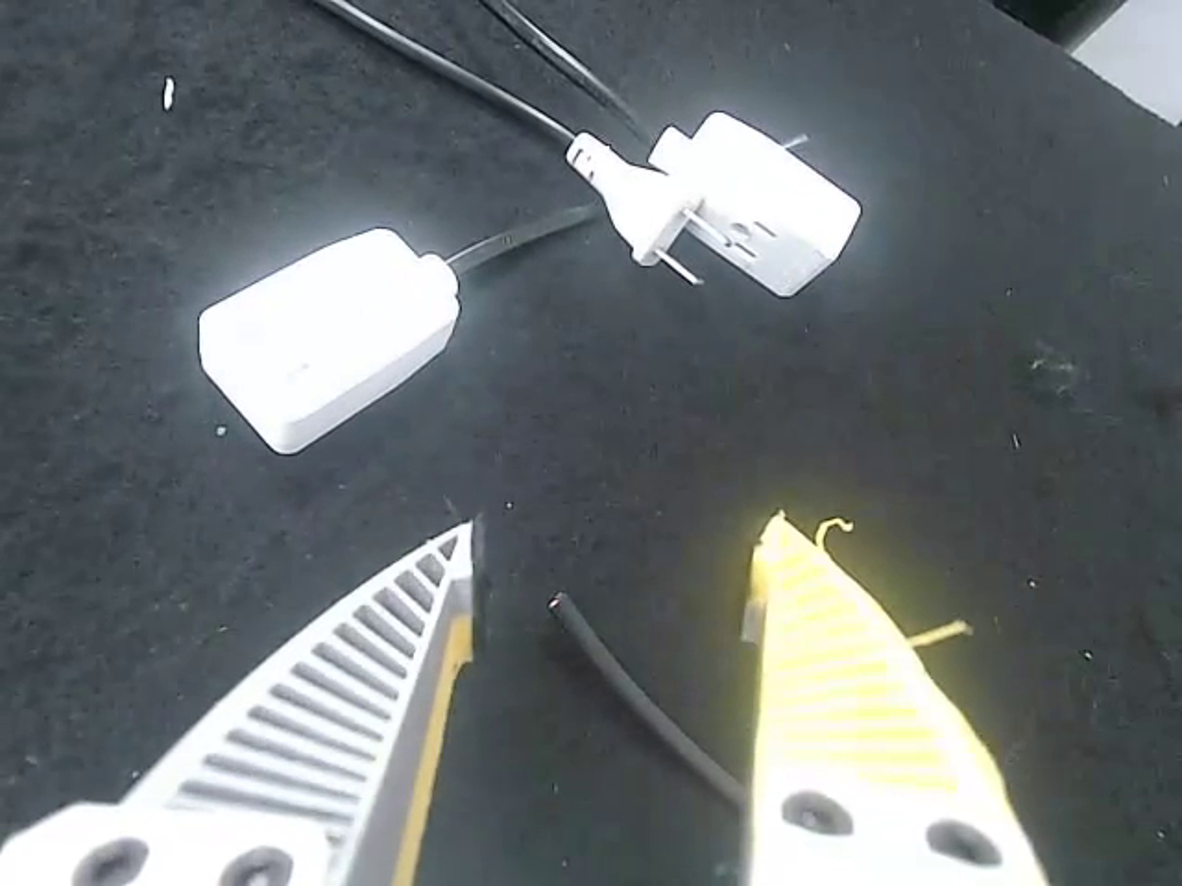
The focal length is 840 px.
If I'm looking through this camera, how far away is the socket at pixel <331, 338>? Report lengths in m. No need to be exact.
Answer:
I'd say 0.17 m.
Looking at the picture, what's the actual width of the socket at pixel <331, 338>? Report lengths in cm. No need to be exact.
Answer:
Probably around 3 cm.
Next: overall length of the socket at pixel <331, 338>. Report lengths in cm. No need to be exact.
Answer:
That's around 6 cm.
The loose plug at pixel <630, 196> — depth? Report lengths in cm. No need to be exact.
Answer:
22 cm.
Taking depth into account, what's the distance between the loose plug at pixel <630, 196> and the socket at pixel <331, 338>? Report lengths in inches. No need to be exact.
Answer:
Roughly 4 in in a straight line.
